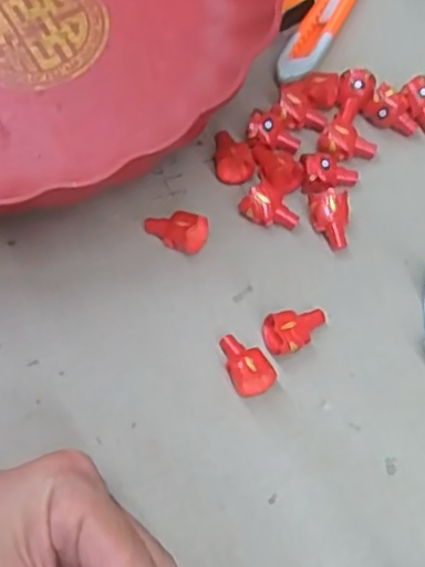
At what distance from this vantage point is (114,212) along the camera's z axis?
0.317 meters

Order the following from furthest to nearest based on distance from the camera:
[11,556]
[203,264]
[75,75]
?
[75,75] → [203,264] → [11,556]

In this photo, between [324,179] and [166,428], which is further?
[324,179]

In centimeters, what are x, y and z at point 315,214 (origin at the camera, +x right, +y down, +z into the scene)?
(4.5, -3.0, 30.4)

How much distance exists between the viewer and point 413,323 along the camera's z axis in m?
0.292

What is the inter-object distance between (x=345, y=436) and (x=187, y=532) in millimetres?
72

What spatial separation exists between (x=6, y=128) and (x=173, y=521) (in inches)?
7.66

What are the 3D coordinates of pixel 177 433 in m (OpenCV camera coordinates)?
(-0.014, 0.059, 0.274)

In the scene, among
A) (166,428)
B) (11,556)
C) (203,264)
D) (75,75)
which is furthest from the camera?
(75,75)

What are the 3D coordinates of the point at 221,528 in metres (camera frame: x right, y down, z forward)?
(0.004, 0.092, 0.260)

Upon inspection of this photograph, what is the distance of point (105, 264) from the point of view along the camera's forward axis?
0.307 m

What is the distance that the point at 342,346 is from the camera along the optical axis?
11.41 inches

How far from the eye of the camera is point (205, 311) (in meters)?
0.296

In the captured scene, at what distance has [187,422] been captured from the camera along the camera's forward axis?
10.84 inches

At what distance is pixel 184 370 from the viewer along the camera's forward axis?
28.4 centimetres

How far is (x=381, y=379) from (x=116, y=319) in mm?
112

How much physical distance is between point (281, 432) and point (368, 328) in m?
0.058

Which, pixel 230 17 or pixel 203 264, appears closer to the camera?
pixel 203 264

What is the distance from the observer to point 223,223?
12.38 inches

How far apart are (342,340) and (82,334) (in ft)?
0.354

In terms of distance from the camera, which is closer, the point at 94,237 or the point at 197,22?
the point at 94,237

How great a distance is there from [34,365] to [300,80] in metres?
0.178

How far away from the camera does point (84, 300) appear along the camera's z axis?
30.0 cm
